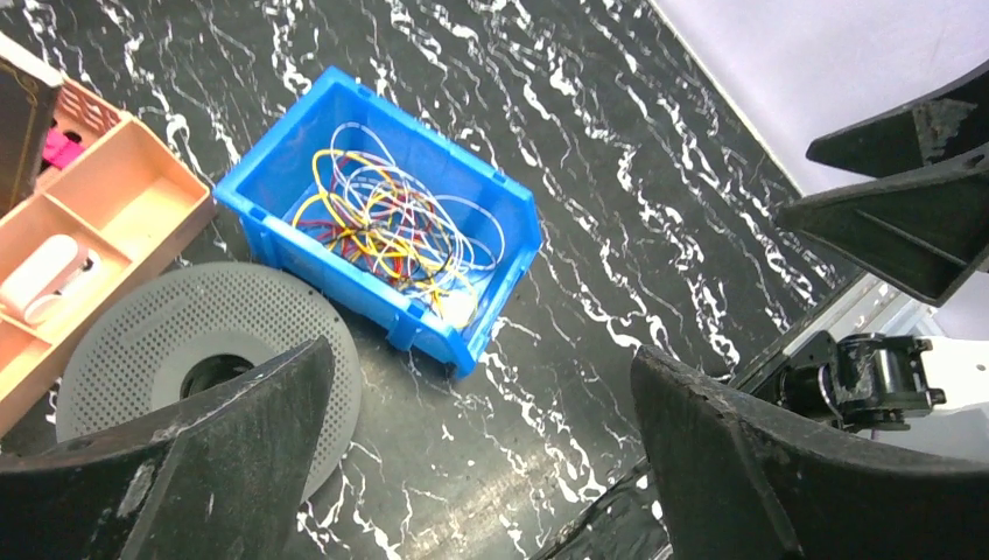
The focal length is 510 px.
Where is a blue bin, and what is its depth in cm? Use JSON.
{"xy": [266, 187], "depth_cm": 40.1}
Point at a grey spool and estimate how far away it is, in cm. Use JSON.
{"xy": [221, 308], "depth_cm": 38.0}
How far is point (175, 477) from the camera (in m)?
0.074
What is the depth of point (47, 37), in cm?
48.1
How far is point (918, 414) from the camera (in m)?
0.454
